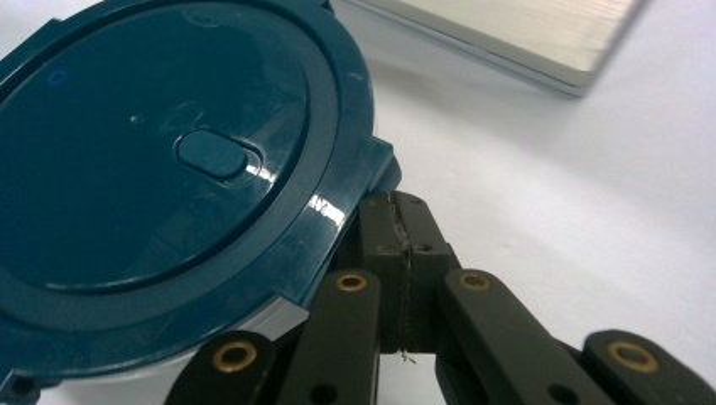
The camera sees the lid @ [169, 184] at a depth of 10.3 cm.
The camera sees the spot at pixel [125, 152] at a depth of 11.6 cm.
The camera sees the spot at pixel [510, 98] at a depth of 19.0 cm.
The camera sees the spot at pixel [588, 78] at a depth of 17.7 cm.
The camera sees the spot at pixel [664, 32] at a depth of 19.8 cm.
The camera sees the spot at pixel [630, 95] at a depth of 18.3 cm.
